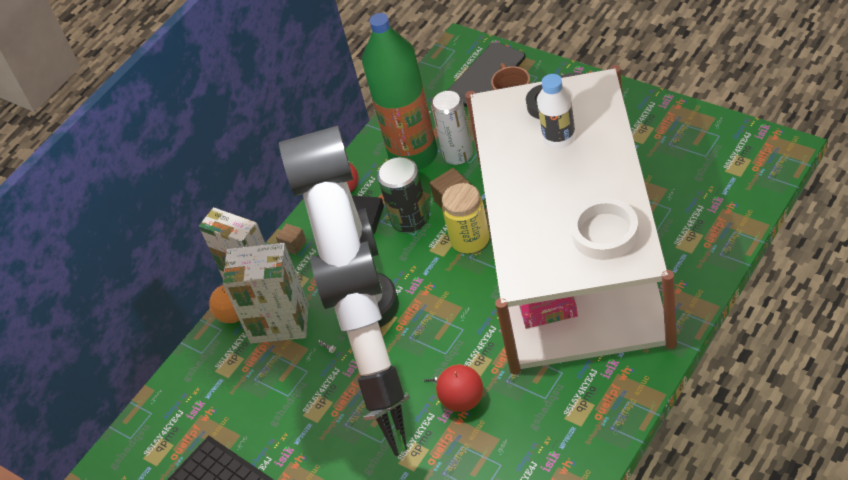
Of the bottle at pixel 556,113 and the phone at pixel 486,69, which one is farther from the camera?
Answer: the phone
How far back from the lens is the jar at pixel 465,218? No need to be exact.
Answer: 2.1 meters
Looking at this photo, is the spot at 575,242 farther from the camera than the spot at 685,447?
Answer: no
